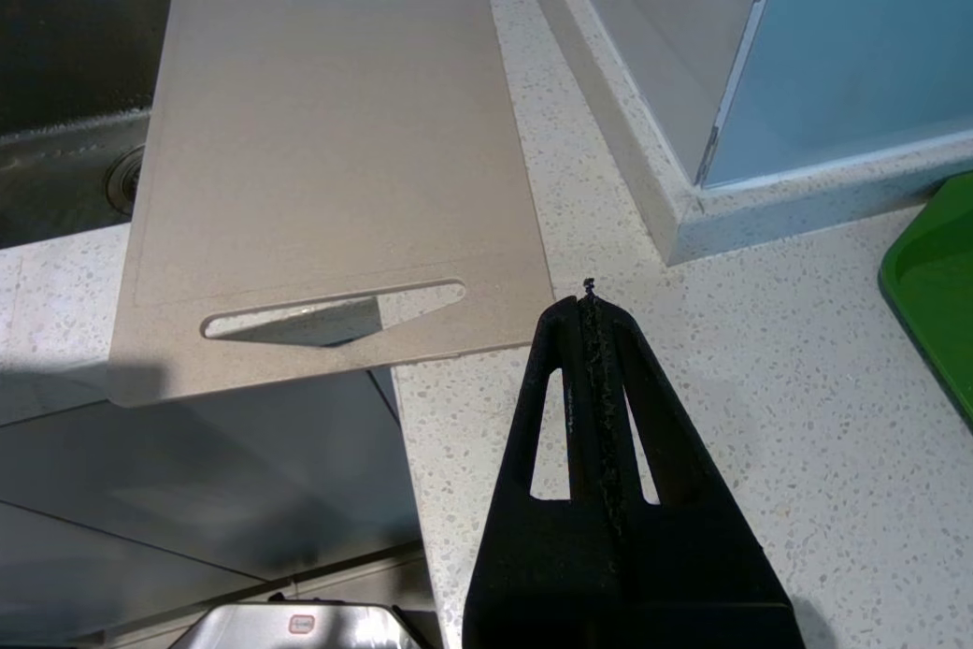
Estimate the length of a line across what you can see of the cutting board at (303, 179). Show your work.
Actual size ≈ 26.7 cm
Edges: (136, 206), (520, 146)
Apparent size = sqrt((520 - 136)^2 + (206 - 146)^2) = 389 px
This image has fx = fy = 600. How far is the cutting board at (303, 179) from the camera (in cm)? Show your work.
Depth = focal length * actual size / apparent size = 600 * 26.7 / 389 = 41.2 cm
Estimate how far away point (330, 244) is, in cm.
38.3
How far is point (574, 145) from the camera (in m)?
0.427
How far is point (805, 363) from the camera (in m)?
0.323
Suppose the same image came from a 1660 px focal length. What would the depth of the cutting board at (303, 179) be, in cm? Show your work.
Depth = focal length * actual size / apparent size = 1660 * 26.7 / 389 = 113.9 cm
